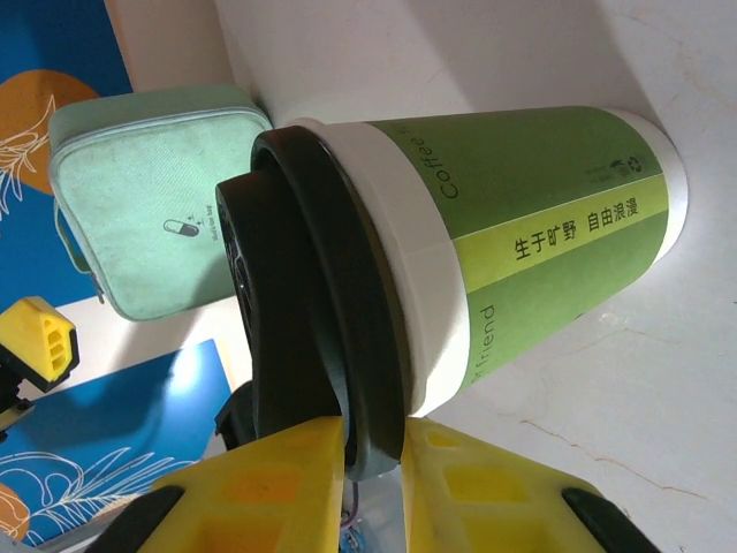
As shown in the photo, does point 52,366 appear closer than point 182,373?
Yes

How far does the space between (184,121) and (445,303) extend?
44.4 centimetres

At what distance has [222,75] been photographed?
0.674m

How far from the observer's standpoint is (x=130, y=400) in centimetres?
71.8

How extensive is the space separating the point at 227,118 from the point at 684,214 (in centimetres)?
43.7

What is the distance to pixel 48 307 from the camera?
0.296 metres

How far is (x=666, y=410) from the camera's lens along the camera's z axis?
0.549ft

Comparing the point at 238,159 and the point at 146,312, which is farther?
the point at 146,312

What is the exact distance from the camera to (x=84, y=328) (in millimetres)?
664

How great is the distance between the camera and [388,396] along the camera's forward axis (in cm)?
8.5

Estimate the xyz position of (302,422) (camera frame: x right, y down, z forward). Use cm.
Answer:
(-1.3, 3.0, 9.3)

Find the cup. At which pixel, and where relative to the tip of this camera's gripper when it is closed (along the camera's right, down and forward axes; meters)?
[541,265], offset (0.039, -0.036, 0.010)

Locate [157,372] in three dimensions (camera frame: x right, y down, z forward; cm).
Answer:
(-33.7, 15.5, 72.5)

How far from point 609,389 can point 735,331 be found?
0.202ft

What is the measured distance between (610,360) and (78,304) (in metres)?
0.700

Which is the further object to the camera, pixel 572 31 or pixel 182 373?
pixel 182 373

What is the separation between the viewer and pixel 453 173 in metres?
0.096

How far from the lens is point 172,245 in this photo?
21.01 inches
